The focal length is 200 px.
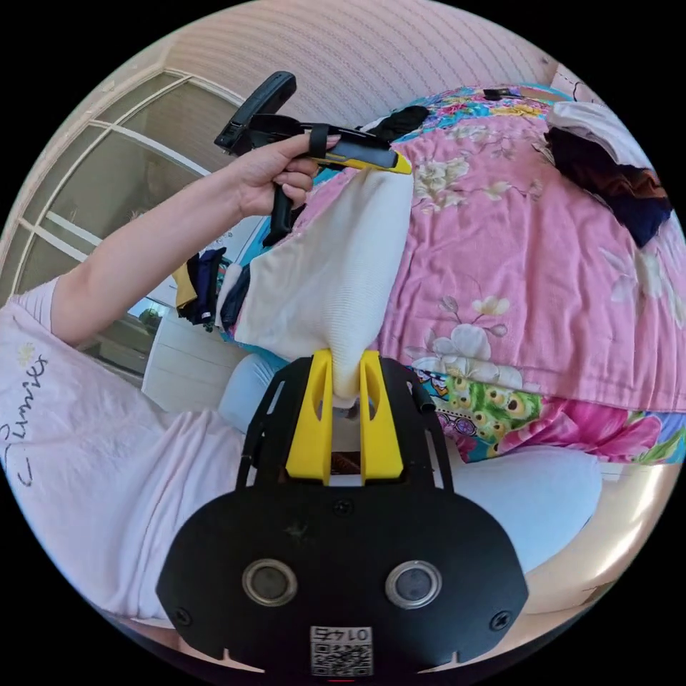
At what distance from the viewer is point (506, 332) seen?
20.6cm

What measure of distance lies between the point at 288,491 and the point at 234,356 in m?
1.874

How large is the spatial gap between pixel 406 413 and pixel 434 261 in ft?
1.050

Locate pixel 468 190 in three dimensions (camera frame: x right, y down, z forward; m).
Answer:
(0.260, -0.322, 0.282)

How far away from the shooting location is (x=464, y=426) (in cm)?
27.2

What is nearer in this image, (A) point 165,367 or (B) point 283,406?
(B) point 283,406

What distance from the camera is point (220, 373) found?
1.593 m

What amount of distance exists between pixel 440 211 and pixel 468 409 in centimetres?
36.9

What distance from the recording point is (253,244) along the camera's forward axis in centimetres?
138.6

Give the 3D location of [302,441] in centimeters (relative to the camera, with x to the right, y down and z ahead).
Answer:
(-1.4, 3.4, 6.7)

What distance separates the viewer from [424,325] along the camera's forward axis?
0.951 feet

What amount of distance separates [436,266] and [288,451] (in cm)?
34.5

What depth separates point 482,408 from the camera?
233mm

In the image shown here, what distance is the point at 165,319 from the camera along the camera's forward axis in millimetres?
1230

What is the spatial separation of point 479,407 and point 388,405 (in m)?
0.242

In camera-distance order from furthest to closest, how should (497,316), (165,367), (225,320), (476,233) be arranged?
(165,367), (225,320), (476,233), (497,316)

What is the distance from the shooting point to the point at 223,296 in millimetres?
908

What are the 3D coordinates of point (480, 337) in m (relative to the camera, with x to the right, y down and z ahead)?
(0.186, -0.015, 0.230)

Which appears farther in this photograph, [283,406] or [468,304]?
[468,304]

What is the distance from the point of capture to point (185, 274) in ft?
2.617

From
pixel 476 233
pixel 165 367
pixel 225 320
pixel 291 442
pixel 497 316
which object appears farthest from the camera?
pixel 165 367

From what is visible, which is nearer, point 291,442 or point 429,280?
point 291,442

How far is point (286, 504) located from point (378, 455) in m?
0.034
